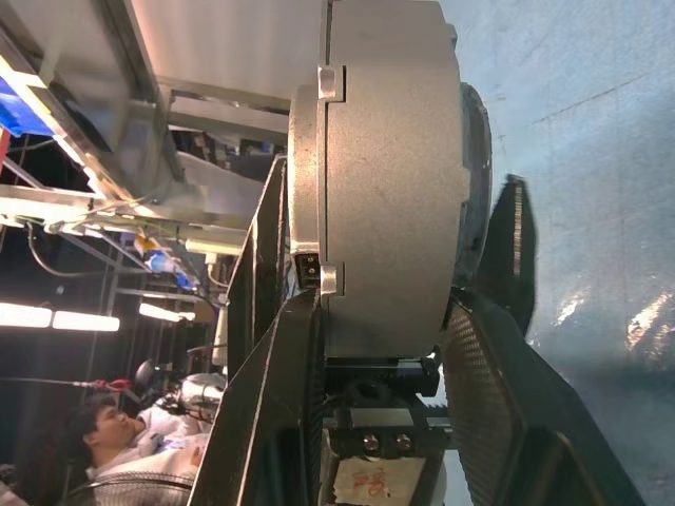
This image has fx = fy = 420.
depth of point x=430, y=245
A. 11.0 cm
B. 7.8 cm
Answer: B
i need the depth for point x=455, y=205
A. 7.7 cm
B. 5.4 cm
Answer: A
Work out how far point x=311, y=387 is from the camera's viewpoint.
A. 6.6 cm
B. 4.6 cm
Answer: A
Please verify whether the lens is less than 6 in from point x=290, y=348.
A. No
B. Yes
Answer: B
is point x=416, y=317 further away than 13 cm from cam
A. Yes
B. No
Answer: B
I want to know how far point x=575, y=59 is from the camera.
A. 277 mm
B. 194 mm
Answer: B
